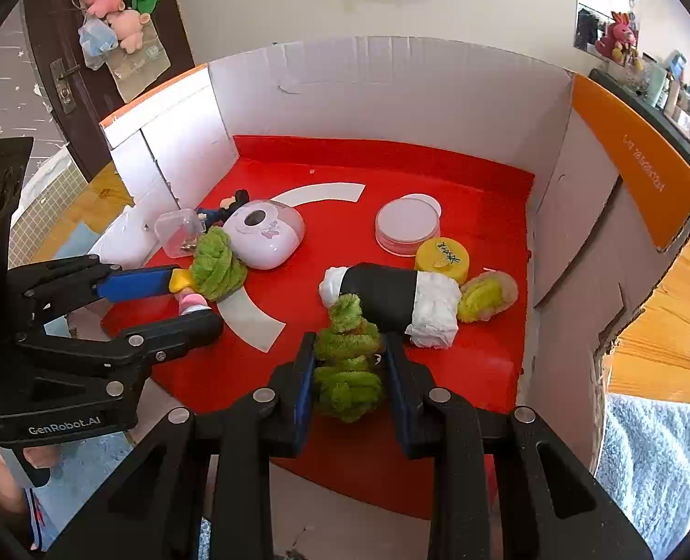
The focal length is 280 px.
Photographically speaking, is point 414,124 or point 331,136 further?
point 331,136

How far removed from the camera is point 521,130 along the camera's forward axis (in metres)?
0.134

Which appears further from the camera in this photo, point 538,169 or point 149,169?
point 149,169

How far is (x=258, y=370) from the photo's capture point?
0.426ft

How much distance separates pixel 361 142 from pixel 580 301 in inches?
6.91

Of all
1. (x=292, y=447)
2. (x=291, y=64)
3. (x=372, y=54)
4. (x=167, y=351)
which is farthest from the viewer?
(x=291, y=64)

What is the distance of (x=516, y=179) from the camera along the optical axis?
160mm

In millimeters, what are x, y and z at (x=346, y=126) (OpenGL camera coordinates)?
(1, 113, -188)

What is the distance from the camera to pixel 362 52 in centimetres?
14.0

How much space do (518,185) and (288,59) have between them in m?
0.188

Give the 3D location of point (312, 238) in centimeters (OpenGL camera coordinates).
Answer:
(-2.1, 2.6, -17.9)

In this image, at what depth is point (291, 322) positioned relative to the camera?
145 mm

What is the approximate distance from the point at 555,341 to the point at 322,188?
0.602 feet

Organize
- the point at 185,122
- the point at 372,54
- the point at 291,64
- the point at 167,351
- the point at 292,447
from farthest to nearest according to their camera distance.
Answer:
the point at 185,122 > the point at 291,64 > the point at 372,54 > the point at 167,351 > the point at 292,447

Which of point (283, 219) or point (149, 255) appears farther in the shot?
point (149, 255)

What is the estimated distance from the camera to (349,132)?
192 millimetres

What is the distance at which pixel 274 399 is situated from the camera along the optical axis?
0.254 ft

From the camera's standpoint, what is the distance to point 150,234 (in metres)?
0.186

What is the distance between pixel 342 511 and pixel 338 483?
1.5 cm

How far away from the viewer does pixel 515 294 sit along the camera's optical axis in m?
0.119

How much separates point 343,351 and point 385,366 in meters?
0.017

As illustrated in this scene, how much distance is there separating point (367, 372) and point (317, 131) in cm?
18.2

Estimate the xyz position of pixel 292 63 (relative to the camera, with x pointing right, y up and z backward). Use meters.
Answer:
(-0.038, 0.156, -0.159)
